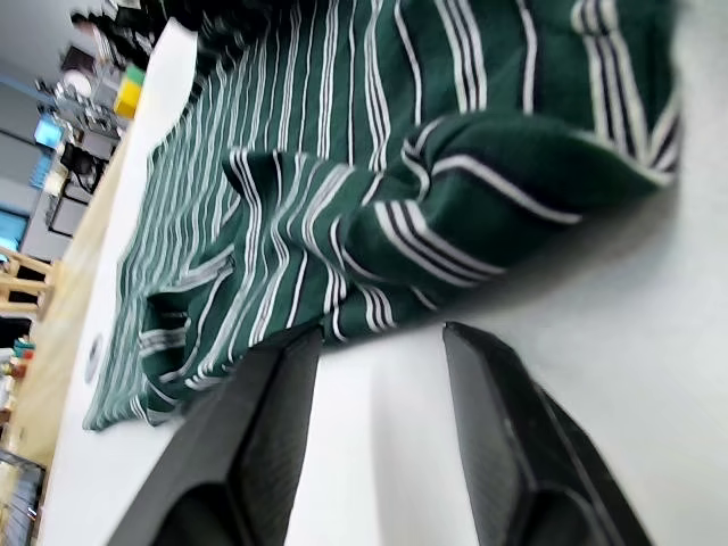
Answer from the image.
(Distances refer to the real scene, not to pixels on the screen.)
The segment joining the spot at pixel x=564, y=282 and the spot at pixel x=242, y=137 has a length of 0.246 metres.
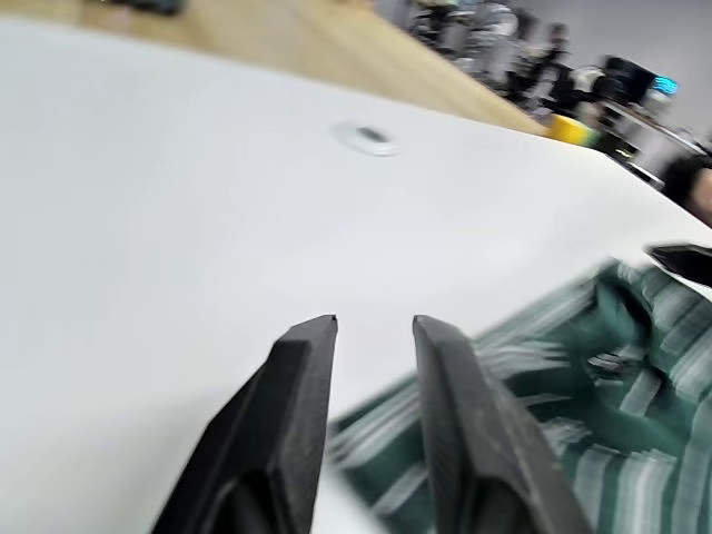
The segment joining the spot at pixel x=484, y=372 and the spot at pixel x=298, y=335 has a length of 0.041 metres.
